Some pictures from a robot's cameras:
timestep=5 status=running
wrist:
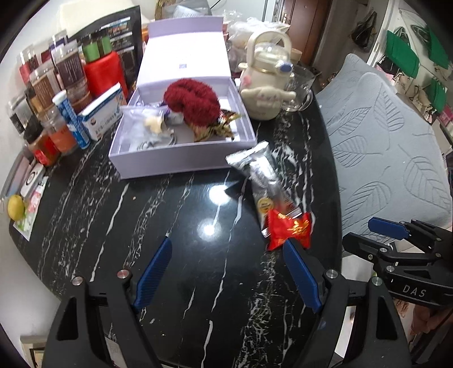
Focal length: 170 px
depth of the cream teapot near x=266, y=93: 0.265 m
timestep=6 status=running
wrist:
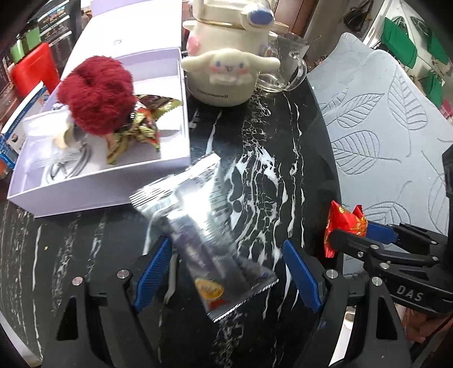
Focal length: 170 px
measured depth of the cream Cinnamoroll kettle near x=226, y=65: 0.137 m
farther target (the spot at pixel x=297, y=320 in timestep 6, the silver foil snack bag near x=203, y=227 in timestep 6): the spot at pixel x=297, y=320 in timestep 6
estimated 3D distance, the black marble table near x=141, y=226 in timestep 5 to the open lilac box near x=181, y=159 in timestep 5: 0.114 m
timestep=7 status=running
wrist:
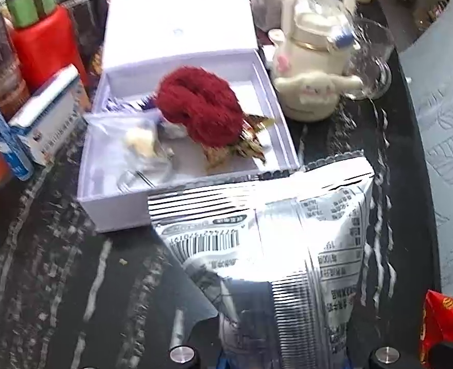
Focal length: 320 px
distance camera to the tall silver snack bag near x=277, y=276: 0.068 m
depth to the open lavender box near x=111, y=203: 0.296 m
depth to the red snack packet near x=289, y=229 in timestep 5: 0.208 m
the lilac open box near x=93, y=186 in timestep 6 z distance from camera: 0.109 m
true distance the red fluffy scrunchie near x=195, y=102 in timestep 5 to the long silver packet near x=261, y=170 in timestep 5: 0.130 m
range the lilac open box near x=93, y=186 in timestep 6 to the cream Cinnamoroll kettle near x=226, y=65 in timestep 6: 0.162 m
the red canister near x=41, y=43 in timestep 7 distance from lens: 0.357 m
